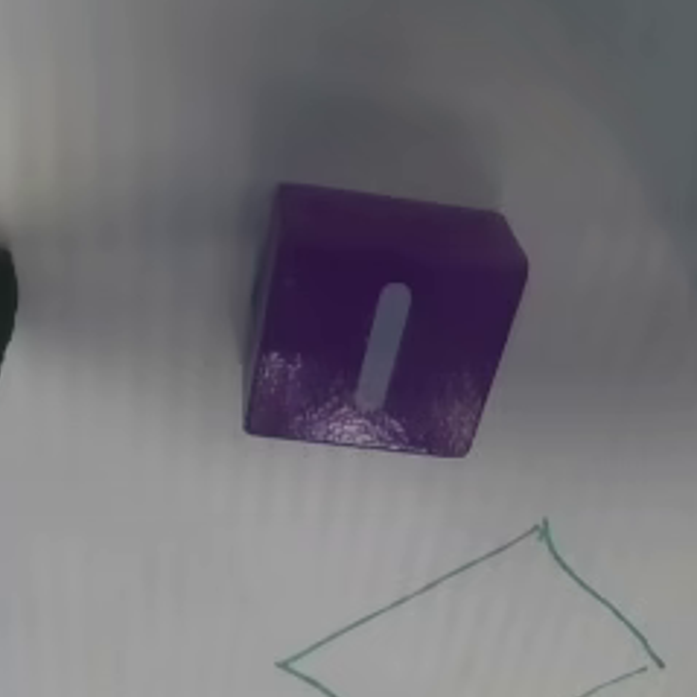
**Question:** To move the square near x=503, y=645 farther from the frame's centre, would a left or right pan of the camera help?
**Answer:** left

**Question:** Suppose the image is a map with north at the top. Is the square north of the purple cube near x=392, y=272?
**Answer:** no

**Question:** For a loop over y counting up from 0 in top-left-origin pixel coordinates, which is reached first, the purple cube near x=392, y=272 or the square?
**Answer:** the purple cube

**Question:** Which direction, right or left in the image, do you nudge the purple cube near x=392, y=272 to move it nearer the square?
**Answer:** right

